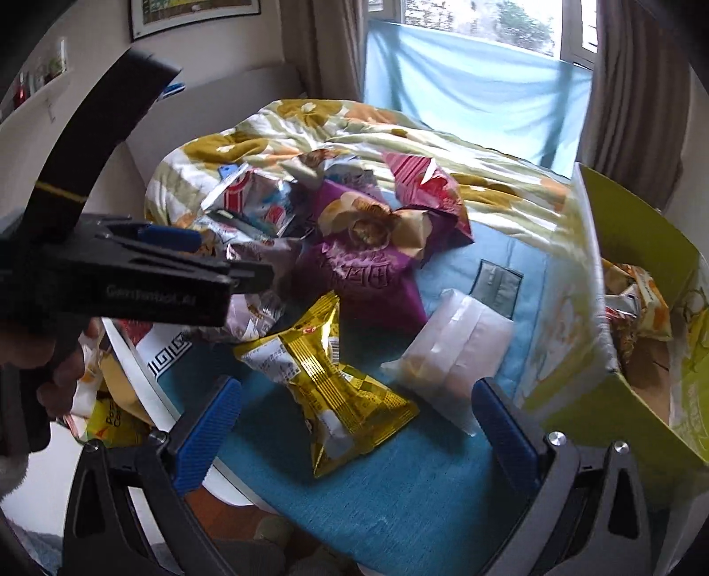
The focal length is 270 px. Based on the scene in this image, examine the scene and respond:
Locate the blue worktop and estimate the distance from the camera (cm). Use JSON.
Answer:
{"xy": [421, 488], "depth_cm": 14.6}

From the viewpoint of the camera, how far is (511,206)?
0.65 metres

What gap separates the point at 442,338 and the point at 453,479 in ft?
0.33

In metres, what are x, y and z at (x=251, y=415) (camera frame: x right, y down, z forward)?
(-0.080, 0.086, 0.183)

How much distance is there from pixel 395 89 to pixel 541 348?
1.63 metres

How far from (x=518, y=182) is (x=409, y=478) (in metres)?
0.91

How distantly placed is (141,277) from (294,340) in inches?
4.20

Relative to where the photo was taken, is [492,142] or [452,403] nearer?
[452,403]

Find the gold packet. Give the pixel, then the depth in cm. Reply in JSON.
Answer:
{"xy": [328, 377], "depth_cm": 15.8}

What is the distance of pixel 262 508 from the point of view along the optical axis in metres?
0.14

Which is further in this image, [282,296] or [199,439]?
[282,296]

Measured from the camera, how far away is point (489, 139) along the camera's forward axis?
3.683 ft

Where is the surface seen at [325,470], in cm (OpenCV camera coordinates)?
(-2.0, 11.0, 15.4)

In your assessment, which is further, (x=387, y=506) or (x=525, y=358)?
(x=525, y=358)

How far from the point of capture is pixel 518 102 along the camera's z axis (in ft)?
2.94

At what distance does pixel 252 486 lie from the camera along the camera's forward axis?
148 mm

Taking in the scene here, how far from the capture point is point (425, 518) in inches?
5.16

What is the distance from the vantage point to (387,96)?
126.2 cm

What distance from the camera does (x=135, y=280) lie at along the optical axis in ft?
0.24
